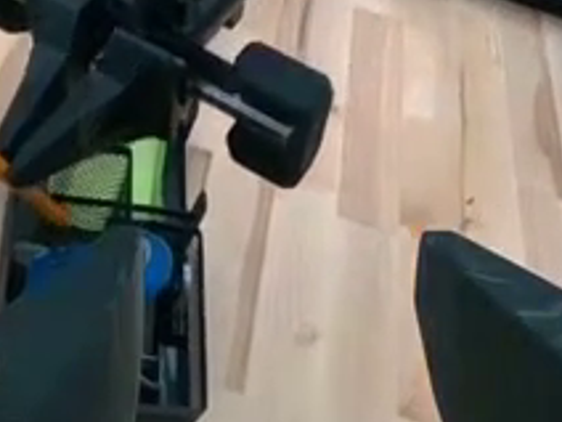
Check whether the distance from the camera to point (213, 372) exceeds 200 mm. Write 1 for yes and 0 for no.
1

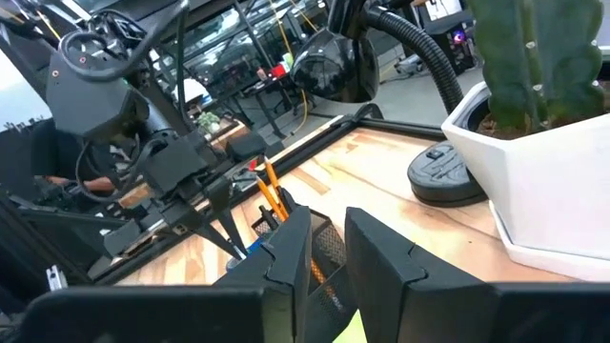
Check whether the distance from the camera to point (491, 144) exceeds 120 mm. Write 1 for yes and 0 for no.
1

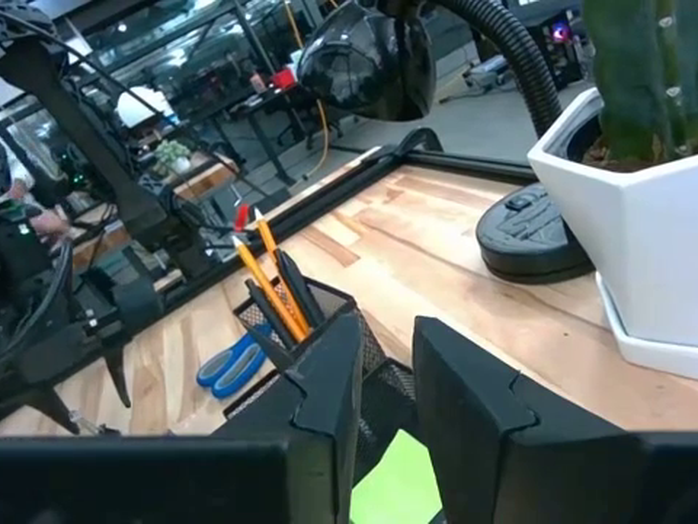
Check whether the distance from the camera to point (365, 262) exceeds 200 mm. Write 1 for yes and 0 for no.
1

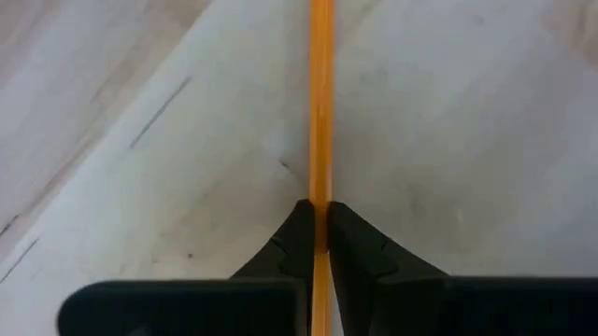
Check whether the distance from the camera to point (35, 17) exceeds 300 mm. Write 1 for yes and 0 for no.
0

